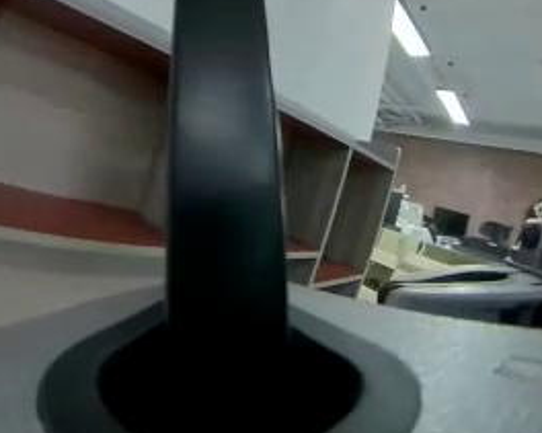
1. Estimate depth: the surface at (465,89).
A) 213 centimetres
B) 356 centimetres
B
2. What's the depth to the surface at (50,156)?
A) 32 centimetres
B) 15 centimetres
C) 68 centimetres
A
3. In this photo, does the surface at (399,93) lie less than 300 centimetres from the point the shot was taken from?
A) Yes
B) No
B
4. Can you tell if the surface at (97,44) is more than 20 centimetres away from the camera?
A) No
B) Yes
B
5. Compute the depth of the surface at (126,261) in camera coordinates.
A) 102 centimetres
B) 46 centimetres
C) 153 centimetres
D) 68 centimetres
B
